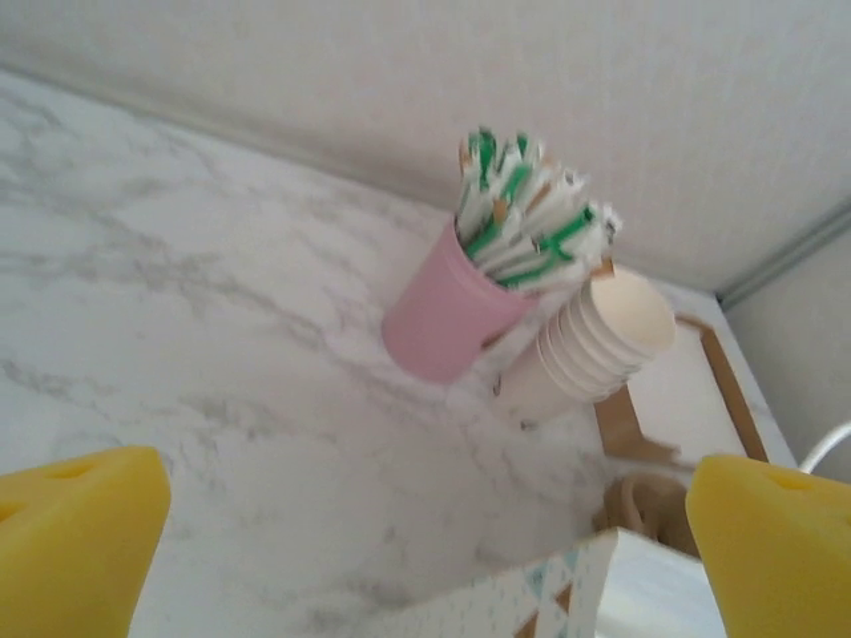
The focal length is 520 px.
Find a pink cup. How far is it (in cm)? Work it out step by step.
Location: (447, 313)
Edge pixels: (411, 282), (481, 345)
Apparent size = √((481 - 411)² + (345 - 282)²) = 94 px
Real size ≈ 8.9 cm
Depth = focal length × real size / apparent size = 520 × 8.9 / 94 = 49.2 cm
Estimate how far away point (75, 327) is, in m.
0.411
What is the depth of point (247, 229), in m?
0.544
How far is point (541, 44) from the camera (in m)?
0.559
